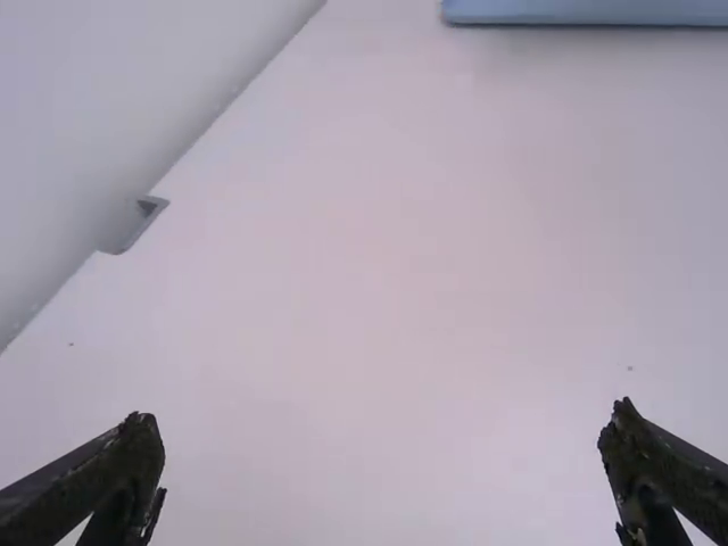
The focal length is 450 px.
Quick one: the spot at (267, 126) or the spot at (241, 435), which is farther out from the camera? The spot at (267, 126)
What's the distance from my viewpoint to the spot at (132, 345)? 30.2 centimeters
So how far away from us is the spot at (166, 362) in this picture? 28.8 centimeters
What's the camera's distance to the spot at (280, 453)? 24.1 centimeters
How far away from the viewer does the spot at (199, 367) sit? 28.2 centimeters
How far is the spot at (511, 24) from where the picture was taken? 47.4 centimeters
